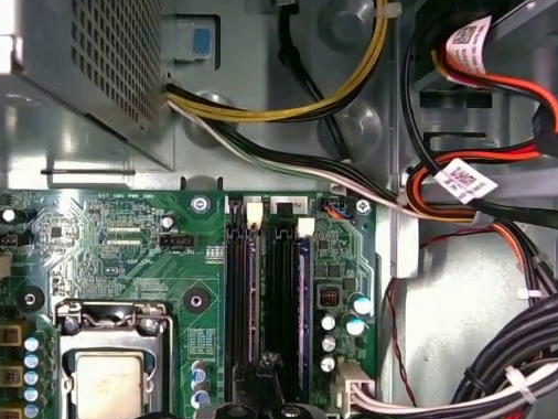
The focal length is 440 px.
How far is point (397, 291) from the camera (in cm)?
20.8
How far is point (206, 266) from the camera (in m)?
0.20
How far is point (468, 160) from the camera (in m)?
0.15
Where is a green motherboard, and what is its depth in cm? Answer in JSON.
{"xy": [46, 318], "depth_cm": 19.5}
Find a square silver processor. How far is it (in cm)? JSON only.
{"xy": [108, 395], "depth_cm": 19.0}
